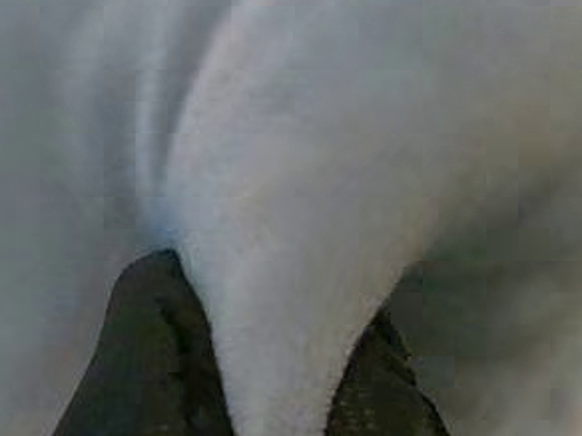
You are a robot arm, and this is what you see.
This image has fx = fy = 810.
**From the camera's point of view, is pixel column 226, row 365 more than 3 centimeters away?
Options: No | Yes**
Yes

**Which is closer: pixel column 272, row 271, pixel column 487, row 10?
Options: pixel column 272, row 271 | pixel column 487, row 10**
pixel column 272, row 271

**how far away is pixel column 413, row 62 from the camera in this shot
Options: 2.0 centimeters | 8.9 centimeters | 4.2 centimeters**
8.9 centimeters

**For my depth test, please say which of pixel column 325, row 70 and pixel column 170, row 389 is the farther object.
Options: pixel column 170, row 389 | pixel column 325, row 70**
pixel column 325, row 70

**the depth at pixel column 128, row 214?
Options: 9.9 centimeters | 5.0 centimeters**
9.9 centimeters

